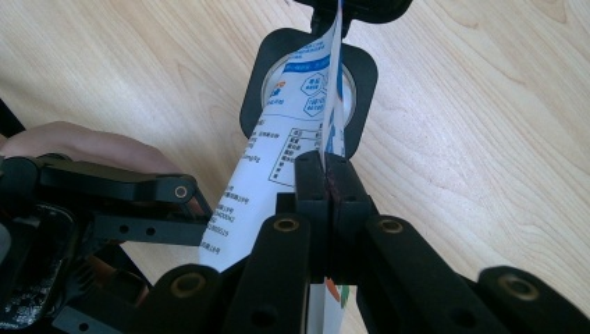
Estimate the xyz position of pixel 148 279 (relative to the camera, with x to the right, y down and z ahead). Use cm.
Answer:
(-12.7, 9.8, 26.2)

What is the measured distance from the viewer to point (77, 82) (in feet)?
0.855

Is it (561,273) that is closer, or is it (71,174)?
(71,174)

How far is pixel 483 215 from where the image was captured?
262 mm

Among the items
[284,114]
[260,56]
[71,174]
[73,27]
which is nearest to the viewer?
[71,174]

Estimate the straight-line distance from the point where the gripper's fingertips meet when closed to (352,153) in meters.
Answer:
0.074

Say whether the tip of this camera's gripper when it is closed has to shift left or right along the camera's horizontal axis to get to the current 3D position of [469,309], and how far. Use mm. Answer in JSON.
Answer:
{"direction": "right", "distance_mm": 20}

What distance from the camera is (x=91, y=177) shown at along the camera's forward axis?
113mm

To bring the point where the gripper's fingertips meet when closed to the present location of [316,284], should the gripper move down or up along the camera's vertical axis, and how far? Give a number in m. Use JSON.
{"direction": "down", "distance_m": 0.025}

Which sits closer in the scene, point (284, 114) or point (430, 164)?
point (284, 114)

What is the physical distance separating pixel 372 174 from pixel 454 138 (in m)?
0.078

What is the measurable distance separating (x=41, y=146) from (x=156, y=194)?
0.247ft

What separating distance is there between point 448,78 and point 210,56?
20.7 centimetres

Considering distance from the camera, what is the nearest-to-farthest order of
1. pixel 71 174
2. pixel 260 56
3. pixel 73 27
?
pixel 71 174, pixel 260 56, pixel 73 27

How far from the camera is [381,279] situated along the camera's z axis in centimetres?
6.3

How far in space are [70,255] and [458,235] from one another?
27.3 centimetres

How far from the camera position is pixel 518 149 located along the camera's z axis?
0.262 m

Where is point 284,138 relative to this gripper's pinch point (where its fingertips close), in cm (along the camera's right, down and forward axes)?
(-1.3, -1.9, 2.3)

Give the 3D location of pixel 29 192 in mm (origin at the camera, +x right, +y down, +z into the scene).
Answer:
(-95, 9, 108)

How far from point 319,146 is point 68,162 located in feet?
0.336

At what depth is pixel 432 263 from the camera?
0.060 metres

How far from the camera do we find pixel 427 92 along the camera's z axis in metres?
0.261

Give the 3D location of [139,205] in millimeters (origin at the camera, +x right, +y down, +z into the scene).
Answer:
(-68, 17, 133)

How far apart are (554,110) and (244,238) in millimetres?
294

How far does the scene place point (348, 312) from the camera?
26.1 cm

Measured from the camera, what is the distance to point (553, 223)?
26.2 centimetres

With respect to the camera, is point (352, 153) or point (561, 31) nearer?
point (352, 153)
